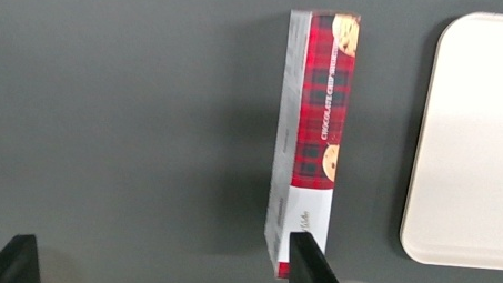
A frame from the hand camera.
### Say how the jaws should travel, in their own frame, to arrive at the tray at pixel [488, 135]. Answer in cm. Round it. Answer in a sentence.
You'd move 32 centimeters right, 4 centimeters down and 28 centimeters forward.

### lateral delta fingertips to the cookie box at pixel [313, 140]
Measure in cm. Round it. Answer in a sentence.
It comes to 12 centimeters right.

